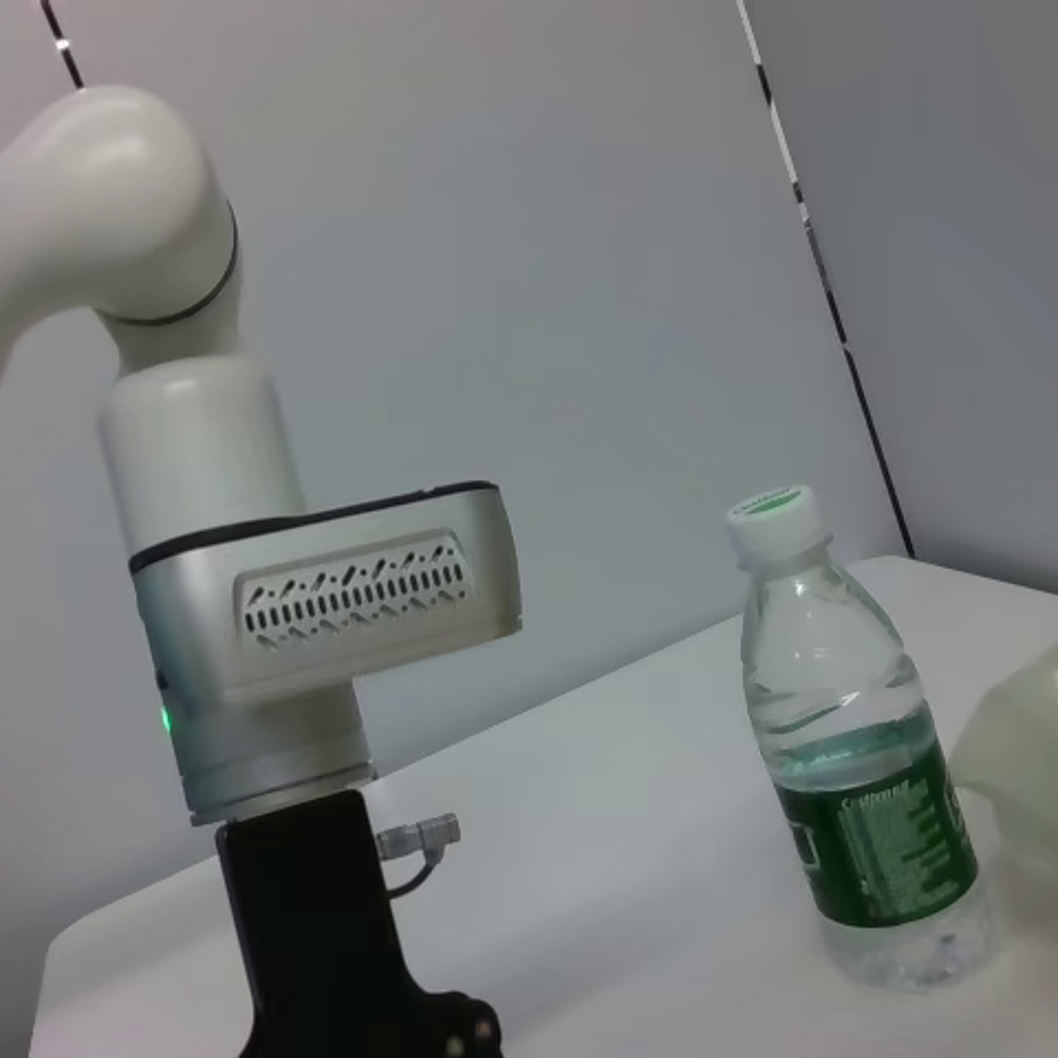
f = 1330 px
Ignore everything else; how wide is the bottle at pixel (858, 774) (mm)?
Answer: It measures about 58 millimetres.
From end to end, how long is the bottle at pixel (858, 774) (mm)?
Answer: Somewhere around 178 millimetres.
